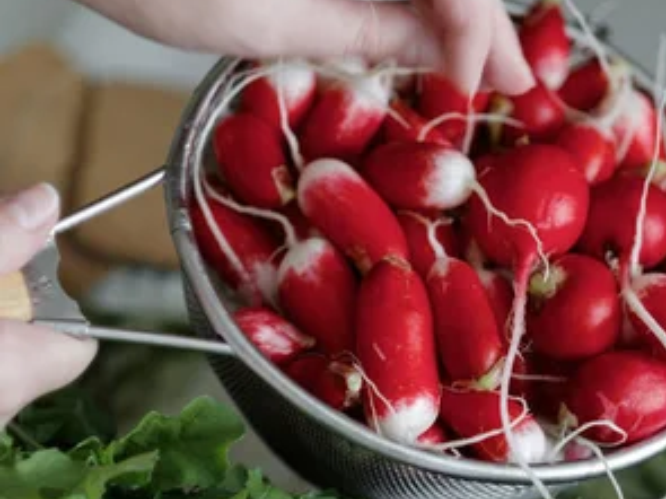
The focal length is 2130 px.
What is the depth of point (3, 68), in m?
0.798
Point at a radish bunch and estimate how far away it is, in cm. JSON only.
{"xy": [477, 251], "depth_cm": 64.1}
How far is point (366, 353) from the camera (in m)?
0.606
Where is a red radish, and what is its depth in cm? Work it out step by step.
Location: (398, 351)
Opposite edges: (389, 260), (405, 441)
Size in pixels = √((405 − 389)² + (441 − 260)²) = 182 px
True size ≈ 5.1 cm
Depth = focal length × true size ÷ size in pixels = 2130 × 5.1 ÷ 182 = 59.7 cm
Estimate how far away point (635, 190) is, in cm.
64.3
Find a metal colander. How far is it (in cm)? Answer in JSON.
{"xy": [319, 423], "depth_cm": 60.8}
